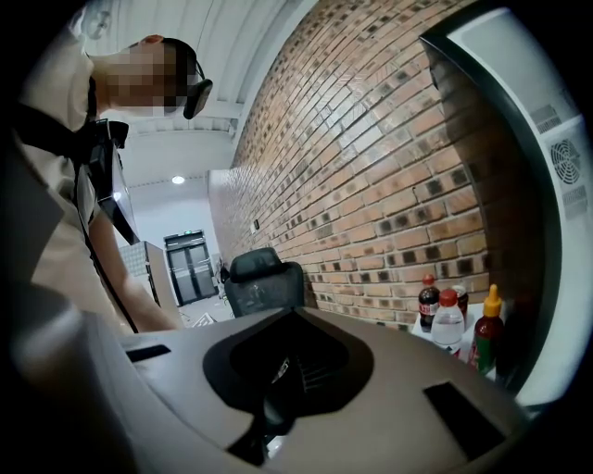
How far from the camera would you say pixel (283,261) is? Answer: 1058 mm
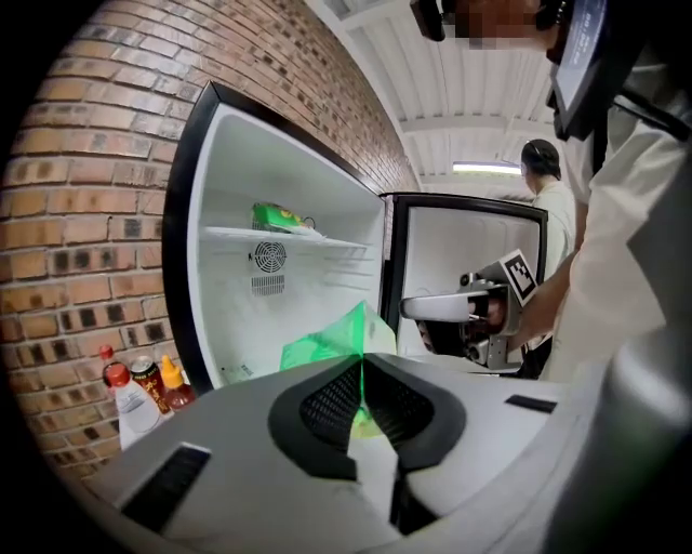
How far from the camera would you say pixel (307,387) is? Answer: 63 mm
